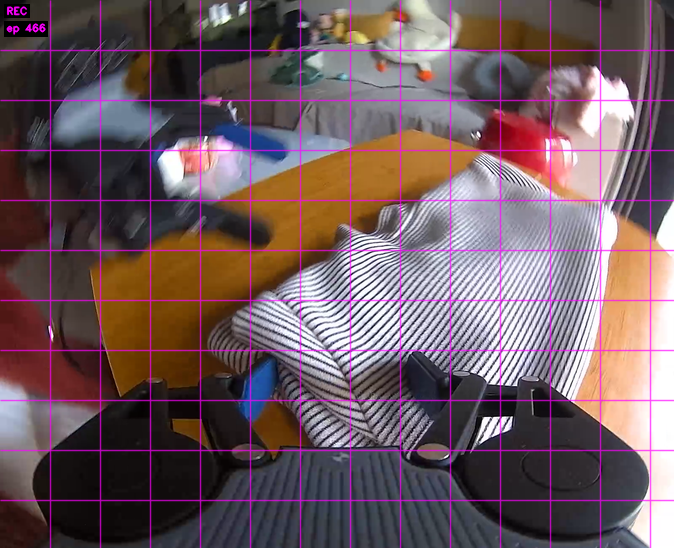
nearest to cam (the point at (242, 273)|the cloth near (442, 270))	cloth near (442, 270)
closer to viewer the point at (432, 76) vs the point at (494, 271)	point at (494, 271)
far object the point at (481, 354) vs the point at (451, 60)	point at (451, 60)
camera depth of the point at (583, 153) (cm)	65.4
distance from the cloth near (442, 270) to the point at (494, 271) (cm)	3.8
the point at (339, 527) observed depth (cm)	3.6
